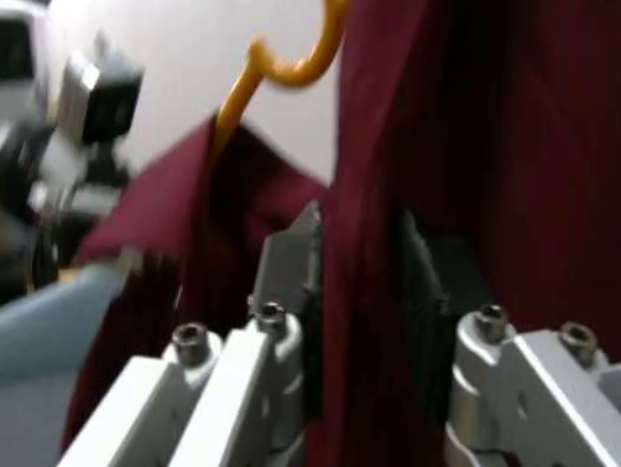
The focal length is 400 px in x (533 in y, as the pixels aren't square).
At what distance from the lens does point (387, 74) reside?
0.125m

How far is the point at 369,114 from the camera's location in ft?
0.418

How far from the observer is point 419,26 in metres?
0.121

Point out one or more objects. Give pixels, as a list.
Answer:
- shirt [575, 123]

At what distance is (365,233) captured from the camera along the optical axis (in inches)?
4.94

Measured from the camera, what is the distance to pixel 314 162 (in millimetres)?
909
